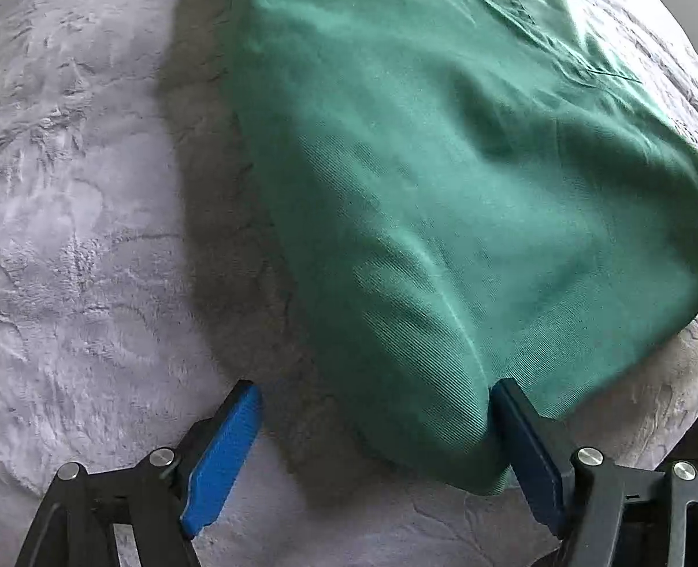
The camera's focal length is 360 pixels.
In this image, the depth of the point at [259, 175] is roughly 12.4 cm.
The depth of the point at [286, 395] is 13.3 cm.
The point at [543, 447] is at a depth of 6.9 cm.
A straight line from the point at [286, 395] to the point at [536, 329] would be 10.0 cm long.
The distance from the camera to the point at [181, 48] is 16.2 cm.
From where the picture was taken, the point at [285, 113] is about 11.1 cm away.
